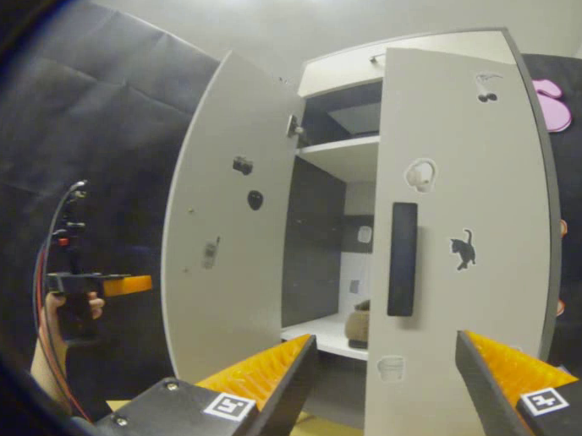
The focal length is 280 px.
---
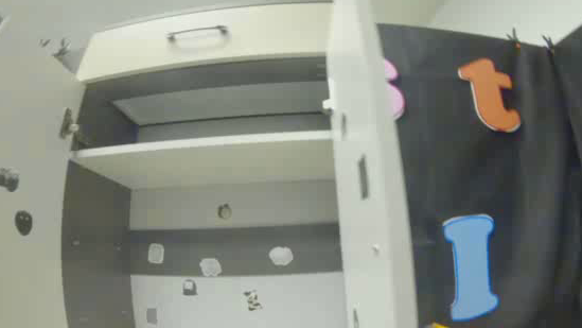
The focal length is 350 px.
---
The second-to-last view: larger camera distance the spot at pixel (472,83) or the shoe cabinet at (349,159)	shoe cabinet at (349,159)
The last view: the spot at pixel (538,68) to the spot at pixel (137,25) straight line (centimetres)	127.5
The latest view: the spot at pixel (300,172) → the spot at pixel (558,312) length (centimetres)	89.4
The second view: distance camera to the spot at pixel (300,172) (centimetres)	71.5
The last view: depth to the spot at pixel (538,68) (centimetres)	96.3
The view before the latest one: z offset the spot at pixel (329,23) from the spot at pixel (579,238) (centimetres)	85.4
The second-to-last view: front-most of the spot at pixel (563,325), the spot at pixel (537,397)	spot at pixel (537,397)
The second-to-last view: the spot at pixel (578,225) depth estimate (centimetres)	34.4
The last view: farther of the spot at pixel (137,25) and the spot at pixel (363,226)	spot at pixel (137,25)
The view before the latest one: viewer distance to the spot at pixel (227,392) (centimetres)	8.6
